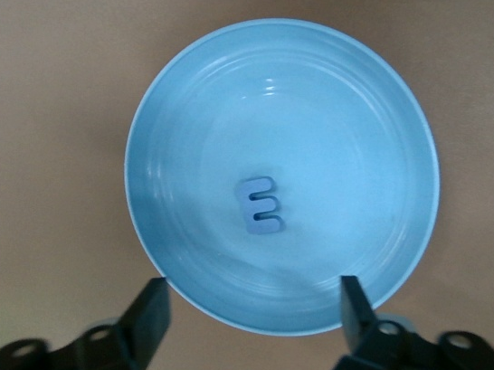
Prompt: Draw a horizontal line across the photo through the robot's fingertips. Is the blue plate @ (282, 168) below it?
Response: No.

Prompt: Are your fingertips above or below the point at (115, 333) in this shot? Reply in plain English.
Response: In the shot, the fingertips are above the point at (115, 333).

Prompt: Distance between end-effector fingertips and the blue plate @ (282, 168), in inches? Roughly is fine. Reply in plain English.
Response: The blue plate is located 4 inches from the end effector's fingertips.

